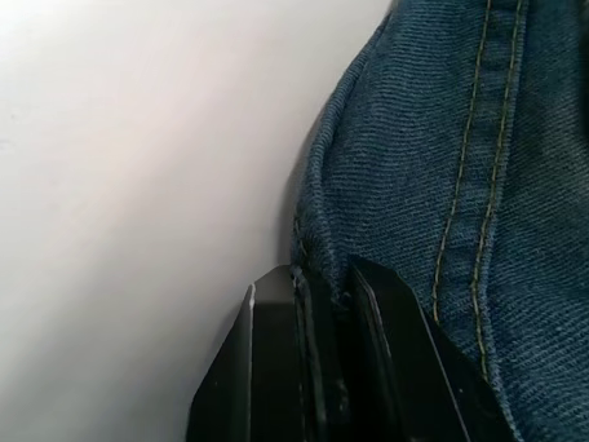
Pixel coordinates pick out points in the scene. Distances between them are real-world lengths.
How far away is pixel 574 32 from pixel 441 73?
0.037 meters

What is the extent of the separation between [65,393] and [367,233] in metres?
0.064

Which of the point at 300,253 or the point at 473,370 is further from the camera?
the point at 300,253

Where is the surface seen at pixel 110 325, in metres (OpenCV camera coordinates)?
(-0.036, 0.020, 0.098)

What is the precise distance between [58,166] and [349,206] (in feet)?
0.225

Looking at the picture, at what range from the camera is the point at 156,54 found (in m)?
0.131

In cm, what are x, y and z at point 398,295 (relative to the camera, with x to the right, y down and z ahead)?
(1.5, 1.1, 7.2)

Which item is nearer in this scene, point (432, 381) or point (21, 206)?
point (432, 381)

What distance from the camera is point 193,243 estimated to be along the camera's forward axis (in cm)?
10.7

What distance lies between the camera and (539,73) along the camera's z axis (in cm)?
12.0

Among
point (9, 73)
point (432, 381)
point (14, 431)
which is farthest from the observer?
point (9, 73)

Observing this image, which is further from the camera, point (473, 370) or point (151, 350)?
point (151, 350)

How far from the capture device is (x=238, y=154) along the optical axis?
0.385ft

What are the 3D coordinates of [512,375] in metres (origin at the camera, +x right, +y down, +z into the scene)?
(0.037, 0.026, 0.084)

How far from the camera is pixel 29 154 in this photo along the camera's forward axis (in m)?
0.119

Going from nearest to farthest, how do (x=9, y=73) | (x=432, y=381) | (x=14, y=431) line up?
(x=432, y=381), (x=14, y=431), (x=9, y=73)

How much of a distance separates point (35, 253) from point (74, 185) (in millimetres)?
18

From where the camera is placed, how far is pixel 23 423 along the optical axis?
89mm

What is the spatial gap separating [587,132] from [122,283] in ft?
0.340

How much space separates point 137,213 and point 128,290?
1.8 cm

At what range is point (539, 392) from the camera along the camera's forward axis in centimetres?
8.3

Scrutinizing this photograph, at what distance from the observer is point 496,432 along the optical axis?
2.33 inches

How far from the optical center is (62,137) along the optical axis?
0.121 metres
